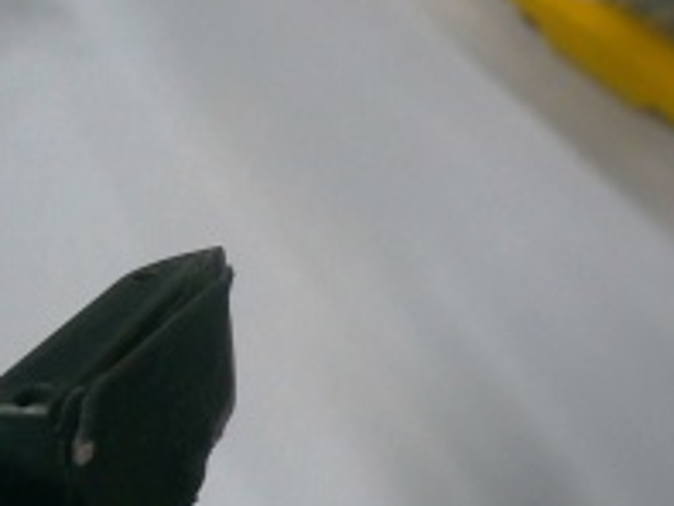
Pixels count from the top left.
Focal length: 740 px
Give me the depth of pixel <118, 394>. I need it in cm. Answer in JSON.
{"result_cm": 7.2}
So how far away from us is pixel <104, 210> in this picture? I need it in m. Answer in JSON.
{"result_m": 0.295}
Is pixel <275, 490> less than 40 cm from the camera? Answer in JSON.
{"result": true}
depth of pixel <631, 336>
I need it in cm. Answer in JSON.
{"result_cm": 21.0}
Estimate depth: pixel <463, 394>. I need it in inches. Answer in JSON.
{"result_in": 8.4}
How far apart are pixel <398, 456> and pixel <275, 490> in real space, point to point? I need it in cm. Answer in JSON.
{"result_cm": 3.6}
